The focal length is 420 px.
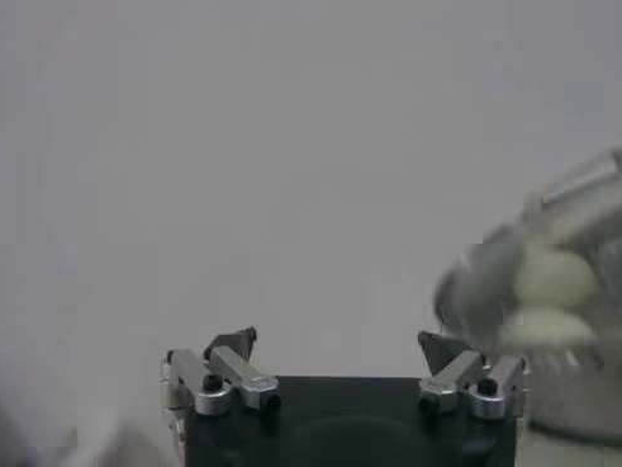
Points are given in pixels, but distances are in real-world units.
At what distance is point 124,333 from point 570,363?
2.043 feet

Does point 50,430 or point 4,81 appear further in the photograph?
point 50,430

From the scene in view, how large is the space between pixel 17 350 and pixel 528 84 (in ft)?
2.899

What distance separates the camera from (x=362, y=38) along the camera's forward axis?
23.19 inches

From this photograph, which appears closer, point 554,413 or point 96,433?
point 554,413

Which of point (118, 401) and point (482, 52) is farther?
point (118, 401)

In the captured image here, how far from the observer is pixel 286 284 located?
650 mm

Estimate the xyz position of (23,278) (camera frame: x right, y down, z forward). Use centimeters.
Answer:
(-44.7, 7.0, 65.4)

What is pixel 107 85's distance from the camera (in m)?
0.611

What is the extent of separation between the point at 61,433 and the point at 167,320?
10.23 inches

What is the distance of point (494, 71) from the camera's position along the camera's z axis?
590 mm

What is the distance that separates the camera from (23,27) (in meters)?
0.601

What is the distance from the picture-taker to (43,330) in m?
0.664

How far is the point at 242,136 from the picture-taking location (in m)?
0.621

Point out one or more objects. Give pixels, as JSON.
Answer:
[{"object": "blurred steamer", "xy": [599, 330]}]

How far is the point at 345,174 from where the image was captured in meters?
0.624

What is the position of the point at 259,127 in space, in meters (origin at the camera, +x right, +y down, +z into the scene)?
(-0.076, -0.156, 0.618)

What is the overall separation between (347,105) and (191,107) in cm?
22.8
